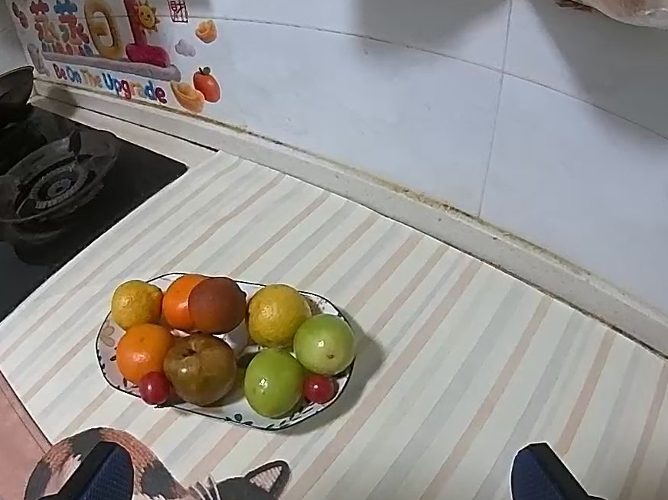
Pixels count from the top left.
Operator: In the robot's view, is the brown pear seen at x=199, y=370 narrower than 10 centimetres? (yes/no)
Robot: Yes
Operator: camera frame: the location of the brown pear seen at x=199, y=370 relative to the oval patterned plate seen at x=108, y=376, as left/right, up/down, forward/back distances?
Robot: 11.2 centimetres right / 1.5 centimetres up / 4.7 centimetres back
